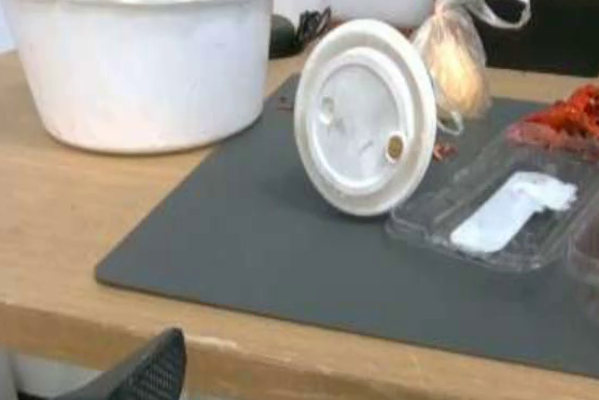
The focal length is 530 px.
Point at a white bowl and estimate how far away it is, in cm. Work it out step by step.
Location: (145, 51)
Edge pixels: (19, 54), (267, 54)
Span in pixels = 267 - 19 = 248 px
Physical span ≈ 18.6 cm
Depth = focal length × physical span / span in pixels = 530 × 18.6 / 248 = 39.8 cm
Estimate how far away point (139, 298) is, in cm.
27.2
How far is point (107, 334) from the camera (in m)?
0.256
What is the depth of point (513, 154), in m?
0.429
